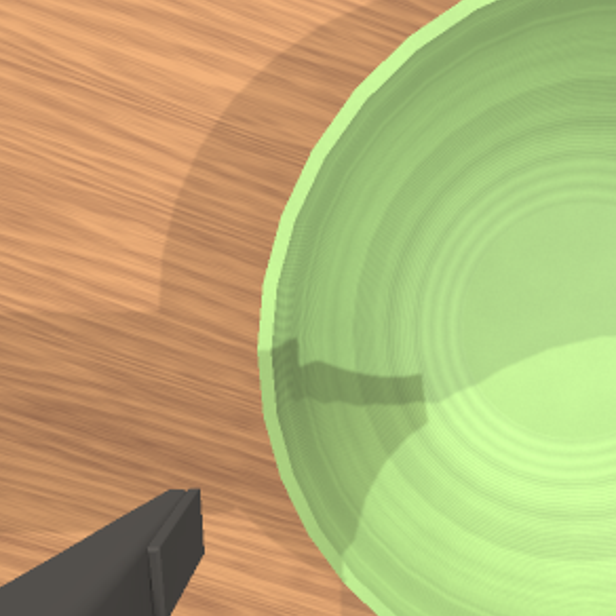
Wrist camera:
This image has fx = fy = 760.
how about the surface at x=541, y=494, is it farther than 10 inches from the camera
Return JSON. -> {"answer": false}
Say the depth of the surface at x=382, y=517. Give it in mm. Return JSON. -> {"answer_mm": 196}
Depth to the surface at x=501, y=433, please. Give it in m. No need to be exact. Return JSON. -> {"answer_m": 0.22}
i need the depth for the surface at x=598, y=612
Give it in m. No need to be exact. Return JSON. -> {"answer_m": 0.19}
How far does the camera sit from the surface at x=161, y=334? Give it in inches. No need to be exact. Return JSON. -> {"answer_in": 9}
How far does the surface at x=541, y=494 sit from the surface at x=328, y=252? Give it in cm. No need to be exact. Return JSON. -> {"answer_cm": 10}
